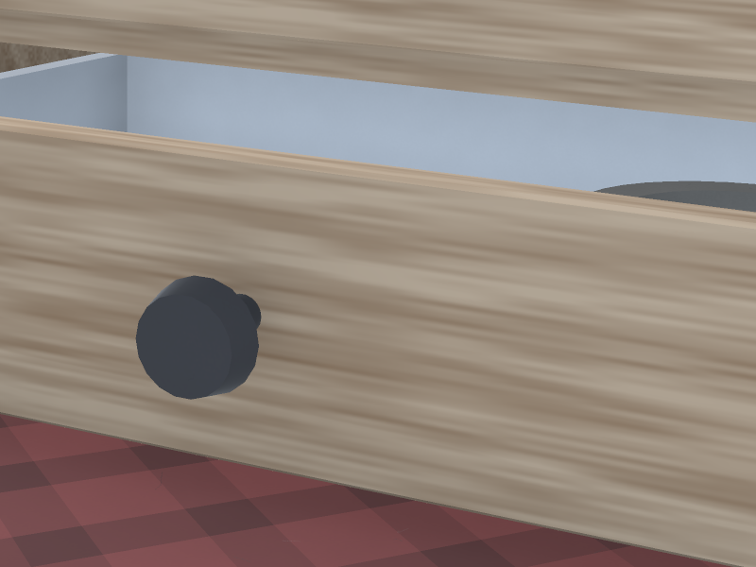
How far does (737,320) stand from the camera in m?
0.32

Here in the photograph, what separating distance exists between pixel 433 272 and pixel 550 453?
4.7 cm

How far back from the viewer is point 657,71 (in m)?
0.42

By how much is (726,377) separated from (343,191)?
0.09m

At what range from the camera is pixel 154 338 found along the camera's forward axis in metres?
0.35

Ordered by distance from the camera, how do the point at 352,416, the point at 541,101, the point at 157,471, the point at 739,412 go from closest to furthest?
the point at 739,412
the point at 352,416
the point at 157,471
the point at 541,101

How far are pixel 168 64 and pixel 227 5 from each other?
146 mm

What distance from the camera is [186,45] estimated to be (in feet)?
1.58

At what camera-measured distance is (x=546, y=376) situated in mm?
342

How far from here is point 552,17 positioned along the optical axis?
1.390 feet

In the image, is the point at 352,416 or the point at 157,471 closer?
the point at 352,416

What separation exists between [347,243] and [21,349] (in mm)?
97

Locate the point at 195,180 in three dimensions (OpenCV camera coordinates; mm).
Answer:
(-42, -24, 365)

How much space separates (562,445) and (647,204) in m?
0.06

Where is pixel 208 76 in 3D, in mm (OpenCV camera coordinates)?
(-64, -79, 597)

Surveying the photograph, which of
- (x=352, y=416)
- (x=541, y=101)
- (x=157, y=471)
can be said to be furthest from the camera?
(x=541, y=101)

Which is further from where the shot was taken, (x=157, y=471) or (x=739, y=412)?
(x=157, y=471)

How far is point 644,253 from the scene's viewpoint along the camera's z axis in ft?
1.07

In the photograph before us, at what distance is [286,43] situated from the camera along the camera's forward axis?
47.0cm

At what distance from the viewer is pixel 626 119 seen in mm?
538

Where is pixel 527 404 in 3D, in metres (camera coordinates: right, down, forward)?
(0.033, 0.027, 0.346)

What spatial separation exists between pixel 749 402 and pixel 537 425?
0.155 feet

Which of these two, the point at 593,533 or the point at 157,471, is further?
the point at 157,471
